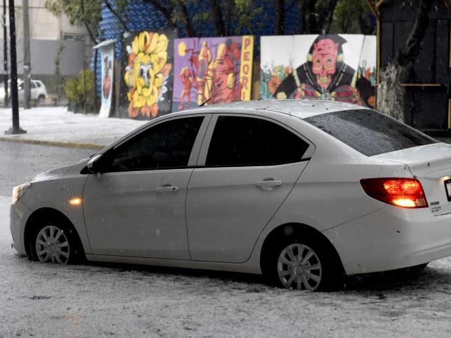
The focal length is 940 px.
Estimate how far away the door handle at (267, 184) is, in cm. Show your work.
Edge pixels: (255, 184), (281, 184)
Physical span ≈ 20.6 cm
Apparent span = 281 - 255 = 26 px
Depth = focal length · physical span / apparent span = 940 · 20.6 / 26 = 744.8 cm
